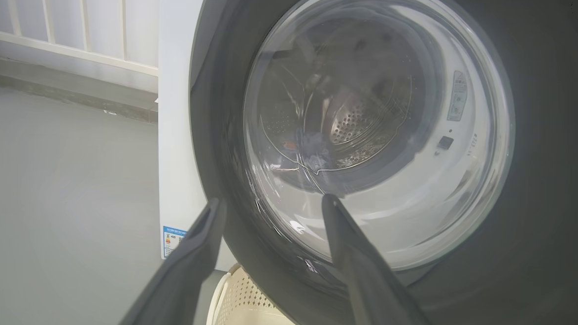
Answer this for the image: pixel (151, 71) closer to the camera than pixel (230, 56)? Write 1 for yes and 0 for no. 0
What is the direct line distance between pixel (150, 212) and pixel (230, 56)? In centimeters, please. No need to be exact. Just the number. 58
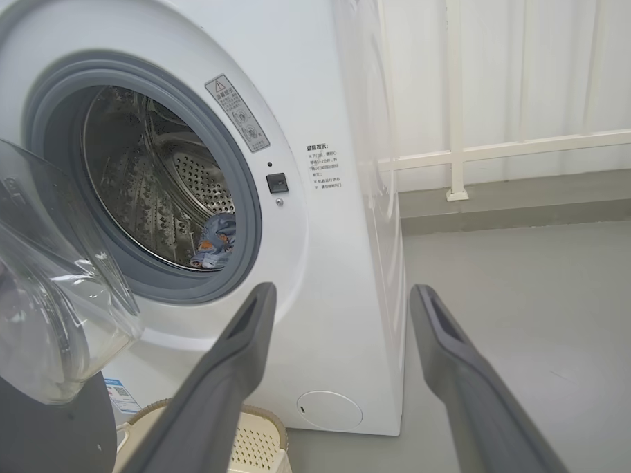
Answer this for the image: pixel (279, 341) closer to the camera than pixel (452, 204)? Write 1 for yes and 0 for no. 1
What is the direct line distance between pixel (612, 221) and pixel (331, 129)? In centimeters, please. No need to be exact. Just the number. 114
